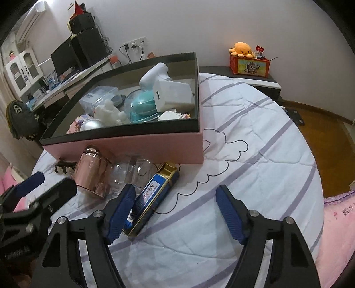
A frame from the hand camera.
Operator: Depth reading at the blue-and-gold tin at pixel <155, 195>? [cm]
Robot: Roughly 11.5 centimeters.
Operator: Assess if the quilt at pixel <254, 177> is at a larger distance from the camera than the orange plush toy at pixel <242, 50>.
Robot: No.
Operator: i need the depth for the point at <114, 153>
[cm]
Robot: Roughly 14.5 centimeters.
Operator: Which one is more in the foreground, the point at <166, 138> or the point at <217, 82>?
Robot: The point at <166, 138>.
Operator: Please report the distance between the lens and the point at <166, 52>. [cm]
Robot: Roughly 103.0 centimeters.
